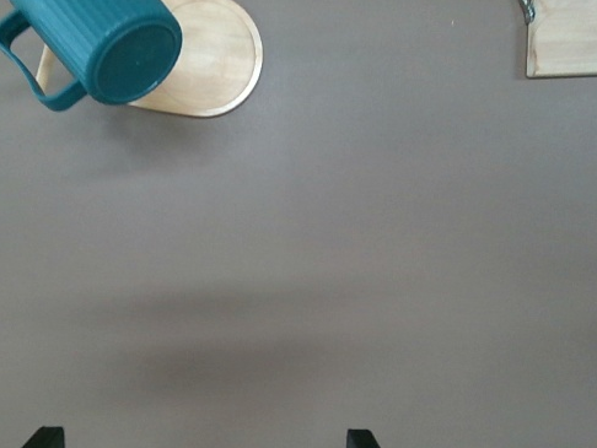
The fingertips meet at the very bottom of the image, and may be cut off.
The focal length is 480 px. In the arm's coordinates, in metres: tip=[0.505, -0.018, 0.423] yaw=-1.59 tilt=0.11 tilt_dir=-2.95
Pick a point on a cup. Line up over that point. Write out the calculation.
Cup: pixel (95, 32)
Going straight down, the gripper lands at: (221, 240)
Offset right in the picture ≈ -0.070 m
Offset up in the picture ≈ 0.176 m
Picture right, in the arm's axes = (cos(yaw), sin(yaw)) = (cos(-1.59), sin(-1.59)) = (-0.019, -1.000)
Picture up, in the arm's axes = (-sin(yaw), cos(yaw)) = (1.000, -0.019)
Move = offset right × picture right + offset up × picture up = -0.070 × (-0.019, -1.000) + 0.176 × (1.000, -0.019) = (0.177, 0.067) m
Goal = tip + move = (0.505, -0.018) + (0.177, 0.067) = (0.682, 0.049) m
Distance to move = √(0.177² + 0.067²) = 0.189 m
Lined up before the move (within 0.02 m)? 0.189 ≥ 0.02, so no
